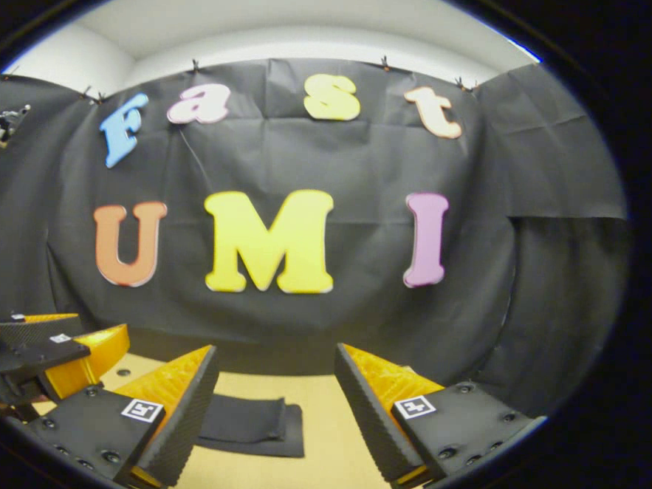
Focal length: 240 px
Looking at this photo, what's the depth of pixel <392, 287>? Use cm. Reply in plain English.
Seen from the camera, pixel <392, 287> lies at a depth of 70.8 cm.
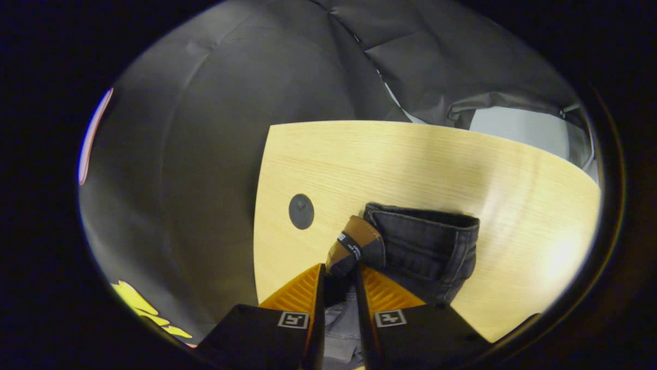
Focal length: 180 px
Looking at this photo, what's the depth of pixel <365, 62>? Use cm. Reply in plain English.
Seen from the camera, pixel <365, 62> lies at a depth of 43.4 cm.
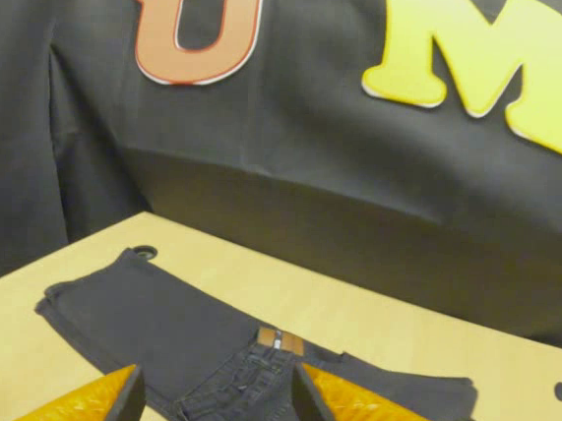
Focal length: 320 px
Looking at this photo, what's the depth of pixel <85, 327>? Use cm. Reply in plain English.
Seen from the camera, pixel <85, 327> lies at a depth of 32.3 cm.
